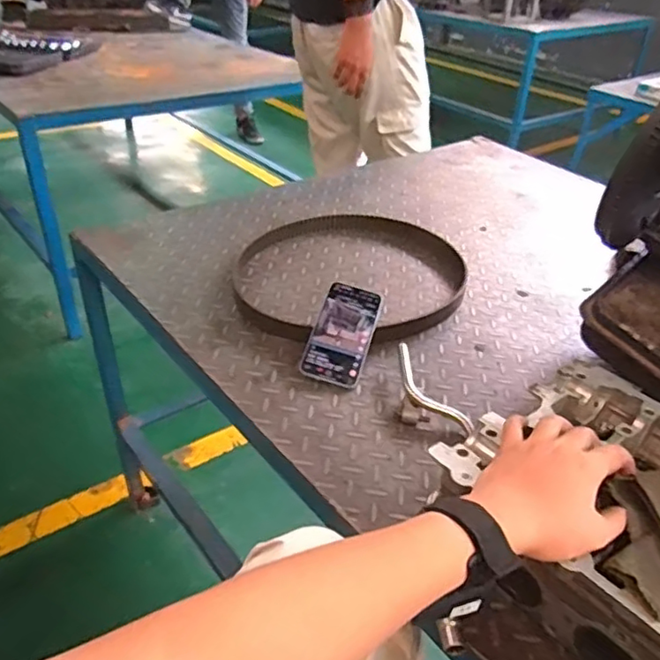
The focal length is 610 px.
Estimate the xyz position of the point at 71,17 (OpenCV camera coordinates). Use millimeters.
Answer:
(-948, -1145, 2310)

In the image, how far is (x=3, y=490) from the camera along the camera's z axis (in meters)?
1.378

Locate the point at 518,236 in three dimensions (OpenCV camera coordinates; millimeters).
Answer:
(343, -169, 1103)

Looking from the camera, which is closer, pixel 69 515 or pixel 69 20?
pixel 69 515

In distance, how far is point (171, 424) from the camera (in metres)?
1.496

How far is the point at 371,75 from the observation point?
141.9cm

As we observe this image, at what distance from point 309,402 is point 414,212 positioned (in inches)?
22.04

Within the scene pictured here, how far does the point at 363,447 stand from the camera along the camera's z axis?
0.680m

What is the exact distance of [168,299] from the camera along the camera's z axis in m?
0.873

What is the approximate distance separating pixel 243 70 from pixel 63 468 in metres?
1.345

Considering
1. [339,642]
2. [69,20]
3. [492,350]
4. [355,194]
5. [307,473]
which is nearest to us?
[339,642]

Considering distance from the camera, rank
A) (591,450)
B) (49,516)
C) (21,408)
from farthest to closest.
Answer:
(21,408), (49,516), (591,450)

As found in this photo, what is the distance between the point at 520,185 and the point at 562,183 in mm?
96

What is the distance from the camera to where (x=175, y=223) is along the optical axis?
106.9 centimetres

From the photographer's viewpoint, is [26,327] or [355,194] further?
[26,327]

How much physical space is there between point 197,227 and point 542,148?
208.8 cm

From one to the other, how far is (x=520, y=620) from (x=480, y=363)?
36.4 cm

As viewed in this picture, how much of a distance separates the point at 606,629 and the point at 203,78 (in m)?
1.938

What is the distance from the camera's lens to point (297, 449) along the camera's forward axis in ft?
2.187

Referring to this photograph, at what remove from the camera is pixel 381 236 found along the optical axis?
1.078 m

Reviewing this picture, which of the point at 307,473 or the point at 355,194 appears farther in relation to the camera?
the point at 355,194

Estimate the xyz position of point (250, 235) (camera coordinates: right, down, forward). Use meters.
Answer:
(-0.133, -0.159, 1.032)

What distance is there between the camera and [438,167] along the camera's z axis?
1.328 meters
